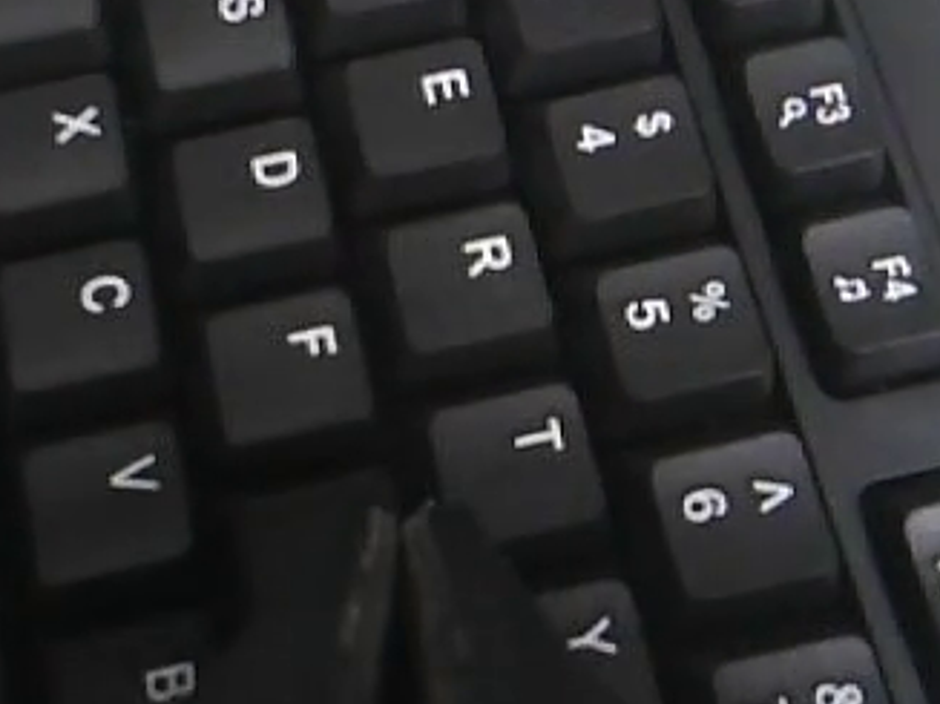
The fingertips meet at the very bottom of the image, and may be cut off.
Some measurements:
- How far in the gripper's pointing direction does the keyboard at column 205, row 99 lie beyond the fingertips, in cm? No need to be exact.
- 4 cm in the pointing direction.
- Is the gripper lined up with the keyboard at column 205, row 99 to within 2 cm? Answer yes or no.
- No.
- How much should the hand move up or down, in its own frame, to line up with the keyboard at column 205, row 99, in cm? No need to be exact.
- It's 4 cm up.
